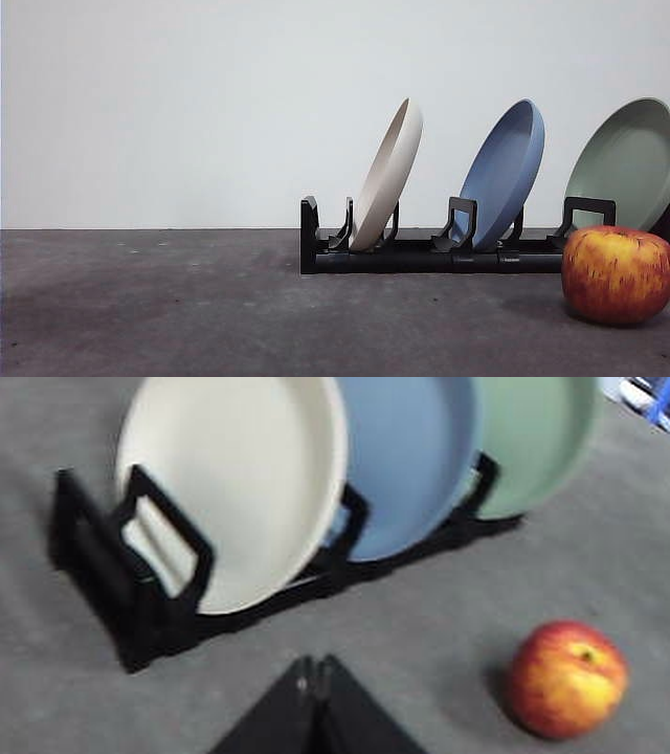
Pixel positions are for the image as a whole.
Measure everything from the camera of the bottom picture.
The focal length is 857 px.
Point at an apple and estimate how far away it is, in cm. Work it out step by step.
Position in the image: (567, 680)
Edges: (528, 730), (601, 632)
Apparent span = sqrt((601 - 528)**2 + (730 - 632)**2) = 122 px
Real span ~ 8.3 cm
Distance from the camera = focal length * real span / apparent span = 857 * 8.3 / 122 = 58.3 cm
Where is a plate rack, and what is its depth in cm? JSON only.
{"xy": [120, 565], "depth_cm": 52.7}
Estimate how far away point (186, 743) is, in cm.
51.4
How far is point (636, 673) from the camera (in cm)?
66.8
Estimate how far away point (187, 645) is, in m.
0.572
